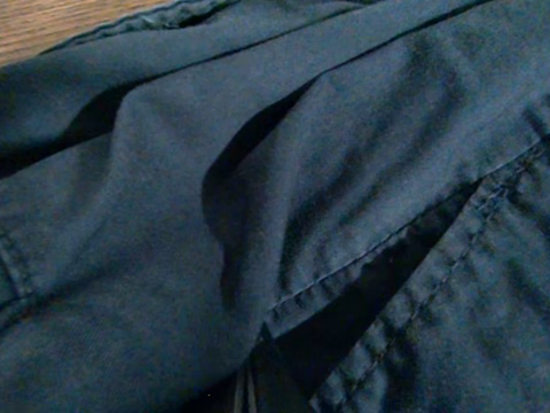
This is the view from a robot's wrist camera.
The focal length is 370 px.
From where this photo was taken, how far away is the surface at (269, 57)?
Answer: ~12.1 cm
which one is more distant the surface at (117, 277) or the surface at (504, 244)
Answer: the surface at (504, 244)
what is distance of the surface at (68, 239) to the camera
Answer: ~9.4 cm
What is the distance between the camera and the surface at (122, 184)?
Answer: ~10.1 cm
